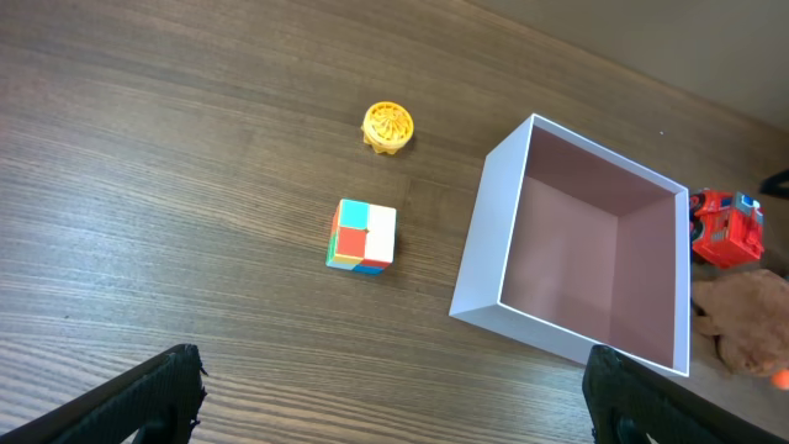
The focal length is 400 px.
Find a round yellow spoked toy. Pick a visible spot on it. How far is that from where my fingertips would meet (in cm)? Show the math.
Where the fingertips would meet: at (390, 365), depth ≈ 9.5 cm
Round yellow spoked toy: at (387, 125), depth ≈ 40.8 cm
Forward = object depth - fingertip depth = 40.8 - 9.5 = 31.3 cm
Right of the fingertips ≈ -0.6 cm
Down from the fingertips ≈ -13.3 cm
Straight-line distance = √(forward² + right² + down²) = √(31.3² + (-0.6)² + (-13.3)²) = 34.0 cm
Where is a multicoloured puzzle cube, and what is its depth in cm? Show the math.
Location: (363, 226)
Edge pixels: (357, 270), (369, 203)
Size in the image = √((369 - 357)² + (270 - 203)²) = 68 px
Real size ≈ 6.0 cm
Distance from the camera = focal length × real size / size in the image = 400 × 6.0 / 68 = 35.3 cm
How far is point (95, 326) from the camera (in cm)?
30.5
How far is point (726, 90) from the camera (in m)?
0.60
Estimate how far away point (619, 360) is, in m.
0.08
